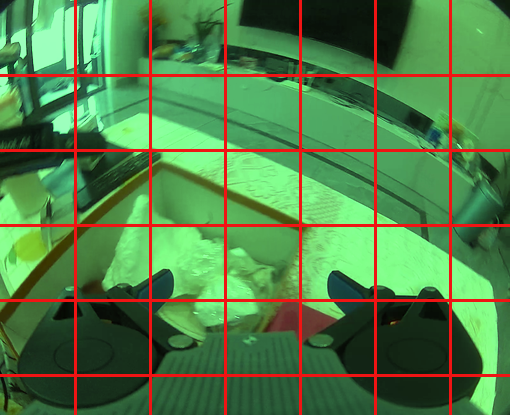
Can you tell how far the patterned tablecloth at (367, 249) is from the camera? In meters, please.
0.40 m.
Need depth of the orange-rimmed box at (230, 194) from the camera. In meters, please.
0.28 m.
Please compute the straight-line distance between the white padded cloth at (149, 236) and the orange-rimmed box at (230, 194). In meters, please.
0.11 m.
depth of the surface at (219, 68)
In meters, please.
1.60 m.
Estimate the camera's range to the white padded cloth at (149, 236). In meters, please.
0.26 m.
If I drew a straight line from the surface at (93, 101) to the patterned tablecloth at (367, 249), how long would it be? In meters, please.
2.47 m.
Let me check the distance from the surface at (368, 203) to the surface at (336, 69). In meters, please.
1.02 m.
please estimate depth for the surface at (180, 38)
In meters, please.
1.79 m.
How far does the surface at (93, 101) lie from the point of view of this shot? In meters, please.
1.73 m.
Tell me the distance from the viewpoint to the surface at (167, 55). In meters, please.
1.75 m.
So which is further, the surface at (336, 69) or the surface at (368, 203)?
The surface at (336, 69).
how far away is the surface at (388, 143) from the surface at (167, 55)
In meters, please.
1.99 m.
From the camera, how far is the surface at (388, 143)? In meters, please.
1.34 m.
